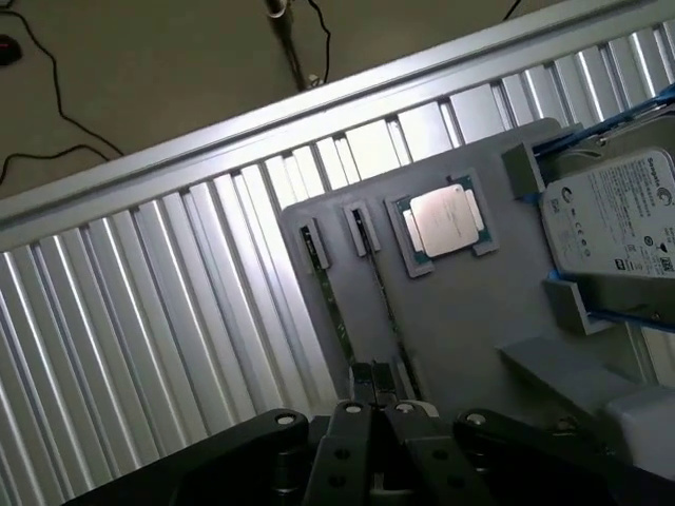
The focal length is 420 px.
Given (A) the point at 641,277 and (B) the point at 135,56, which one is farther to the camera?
(B) the point at 135,56

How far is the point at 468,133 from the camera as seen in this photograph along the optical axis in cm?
29.4

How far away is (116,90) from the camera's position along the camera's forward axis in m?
1.116

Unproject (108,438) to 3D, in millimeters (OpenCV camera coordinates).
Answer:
(-169, 133, 304)

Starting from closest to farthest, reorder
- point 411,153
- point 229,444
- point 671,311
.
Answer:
point 229,444 < point 671,311 < point 411,153

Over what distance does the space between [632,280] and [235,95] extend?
107.7cm

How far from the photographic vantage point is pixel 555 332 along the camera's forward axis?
29.0cm

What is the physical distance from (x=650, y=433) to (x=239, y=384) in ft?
0.785

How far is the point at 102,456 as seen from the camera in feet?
0.997

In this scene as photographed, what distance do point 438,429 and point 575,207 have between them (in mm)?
194

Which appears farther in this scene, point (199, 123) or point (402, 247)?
point (199, 123)

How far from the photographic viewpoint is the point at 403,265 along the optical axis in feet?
0.953

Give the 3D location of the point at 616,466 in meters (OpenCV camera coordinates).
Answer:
(0.055, 0.041, 0.081)

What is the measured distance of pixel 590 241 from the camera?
0.236 meters

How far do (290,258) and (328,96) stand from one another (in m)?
0.119

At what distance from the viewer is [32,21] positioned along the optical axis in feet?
3.687

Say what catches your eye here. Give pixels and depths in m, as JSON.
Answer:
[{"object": "hard drive", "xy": [617, 221], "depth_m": 0.209}, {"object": "square silver processor", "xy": [445, 220], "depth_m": 0.276}, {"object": "grey tray", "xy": [464, 317], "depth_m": 0.291}, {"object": "ram", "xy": [382, 290], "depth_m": 0.288}]

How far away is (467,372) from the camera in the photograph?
292mm
